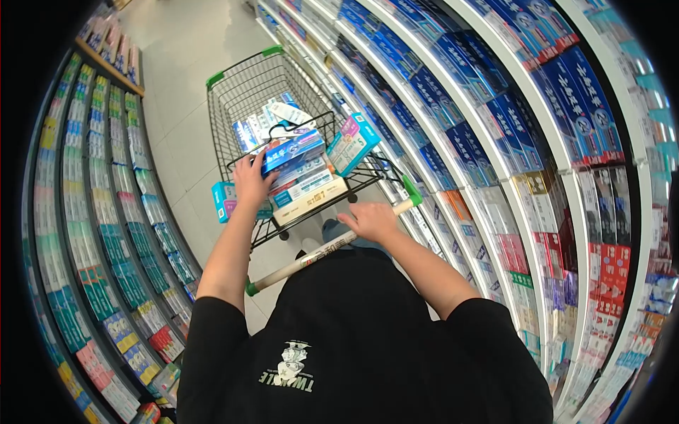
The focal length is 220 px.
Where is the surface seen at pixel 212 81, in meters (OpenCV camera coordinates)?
(-0.602, -0.586, 0.624)

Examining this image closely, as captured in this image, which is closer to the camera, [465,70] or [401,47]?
[465,70]

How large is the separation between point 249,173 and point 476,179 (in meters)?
0.727

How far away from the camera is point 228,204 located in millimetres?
524

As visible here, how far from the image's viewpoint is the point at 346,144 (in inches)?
25.56

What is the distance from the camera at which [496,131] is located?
47.0 centimetres

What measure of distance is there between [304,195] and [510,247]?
792 millimetres

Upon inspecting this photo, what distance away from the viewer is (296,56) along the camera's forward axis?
120.2 cm

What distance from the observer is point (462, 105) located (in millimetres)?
503

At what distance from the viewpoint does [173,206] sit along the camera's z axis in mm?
1317

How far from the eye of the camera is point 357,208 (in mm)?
516

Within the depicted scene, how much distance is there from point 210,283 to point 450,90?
2.431ft

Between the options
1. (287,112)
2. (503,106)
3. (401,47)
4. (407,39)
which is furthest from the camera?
(287,112)

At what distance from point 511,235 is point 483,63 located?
0.603 metres

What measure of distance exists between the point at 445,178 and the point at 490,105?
447mm

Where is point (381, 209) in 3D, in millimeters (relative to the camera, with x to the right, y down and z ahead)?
(61, -23, 510)

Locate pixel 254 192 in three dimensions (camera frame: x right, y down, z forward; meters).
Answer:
(-0.241, -0.064, 0.473)

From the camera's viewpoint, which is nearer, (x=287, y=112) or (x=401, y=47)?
(x=401, y=47)

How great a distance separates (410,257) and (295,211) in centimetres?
35.9

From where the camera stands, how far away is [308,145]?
563 millimetres

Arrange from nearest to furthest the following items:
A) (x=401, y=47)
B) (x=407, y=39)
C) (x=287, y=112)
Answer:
(x=407, y=39) < (x=401, y=47) < (x=287, y=112)

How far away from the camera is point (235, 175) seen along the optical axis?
500 mm
